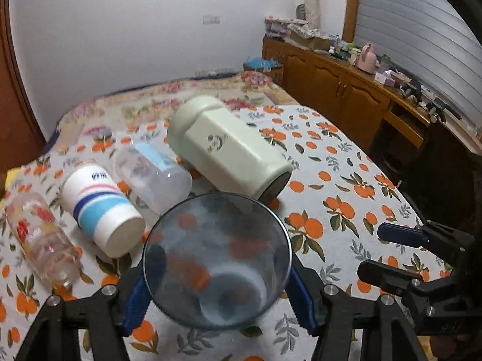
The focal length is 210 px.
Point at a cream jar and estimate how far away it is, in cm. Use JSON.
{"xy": [226, 149], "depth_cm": 19.7}
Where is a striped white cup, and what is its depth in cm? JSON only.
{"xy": [105, 210], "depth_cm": 16.2}
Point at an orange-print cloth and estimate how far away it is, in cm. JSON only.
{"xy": [341, 214], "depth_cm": 23.5}
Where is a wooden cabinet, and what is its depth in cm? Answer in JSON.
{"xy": [341, 82], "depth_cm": 115.3}
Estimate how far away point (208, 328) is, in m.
0.076
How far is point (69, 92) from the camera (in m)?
1.465
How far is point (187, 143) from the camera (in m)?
0.220
